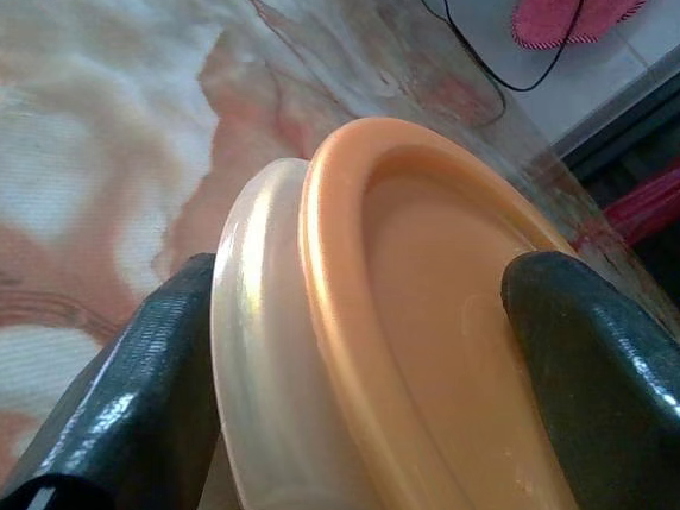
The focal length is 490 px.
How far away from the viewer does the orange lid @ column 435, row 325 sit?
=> around 3.8 inches
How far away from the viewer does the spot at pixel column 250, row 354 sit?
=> around 2.5 inches
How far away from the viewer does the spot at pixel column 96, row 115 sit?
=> around 6.0 inches
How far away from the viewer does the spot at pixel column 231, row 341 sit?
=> around 2.6 inches
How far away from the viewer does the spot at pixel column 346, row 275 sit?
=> around 2.6 inches
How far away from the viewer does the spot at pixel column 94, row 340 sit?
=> around 4.2 inches
